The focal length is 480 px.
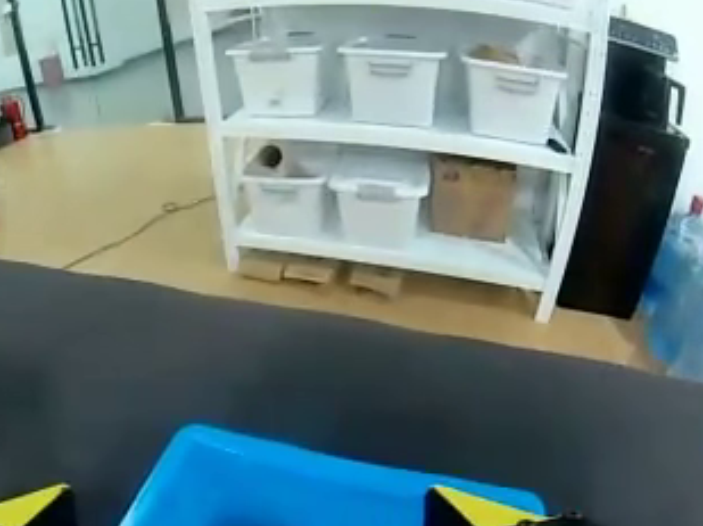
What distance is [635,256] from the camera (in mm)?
1379

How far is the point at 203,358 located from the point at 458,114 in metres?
1.281

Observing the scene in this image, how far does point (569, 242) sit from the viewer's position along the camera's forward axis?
135.3cm

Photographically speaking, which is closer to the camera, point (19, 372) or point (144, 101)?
point (19, 372)

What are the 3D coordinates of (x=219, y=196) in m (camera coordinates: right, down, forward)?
(-0.434, -0.227, 1.563)

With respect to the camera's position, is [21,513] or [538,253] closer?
[21,513]

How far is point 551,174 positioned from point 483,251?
0.364 meters

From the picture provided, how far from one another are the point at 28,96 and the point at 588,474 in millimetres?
4353

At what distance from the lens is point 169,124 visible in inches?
125.72

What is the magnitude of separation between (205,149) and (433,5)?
1929 millimetres

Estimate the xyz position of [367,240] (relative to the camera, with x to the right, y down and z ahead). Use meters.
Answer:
(0.051, -0.072, 1.530)

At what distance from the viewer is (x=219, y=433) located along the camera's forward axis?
0.200m

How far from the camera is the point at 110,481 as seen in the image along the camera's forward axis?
245 millimetres

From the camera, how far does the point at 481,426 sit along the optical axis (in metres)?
0.294

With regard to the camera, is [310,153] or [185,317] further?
[310,153]

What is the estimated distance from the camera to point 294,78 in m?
1.346

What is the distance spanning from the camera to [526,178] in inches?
60.07

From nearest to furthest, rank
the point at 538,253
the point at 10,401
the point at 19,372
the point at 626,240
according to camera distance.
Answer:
the point at 10,401 < the point at 19,372 < the point at 626,240 < the point at 538,253

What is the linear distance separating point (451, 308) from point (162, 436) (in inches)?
51.56

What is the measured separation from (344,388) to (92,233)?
1974 mm

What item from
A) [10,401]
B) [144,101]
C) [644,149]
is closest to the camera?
[10,401]

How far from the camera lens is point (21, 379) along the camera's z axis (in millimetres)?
310

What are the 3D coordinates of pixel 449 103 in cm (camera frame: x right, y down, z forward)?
(32.3, -51.0, 146.3)
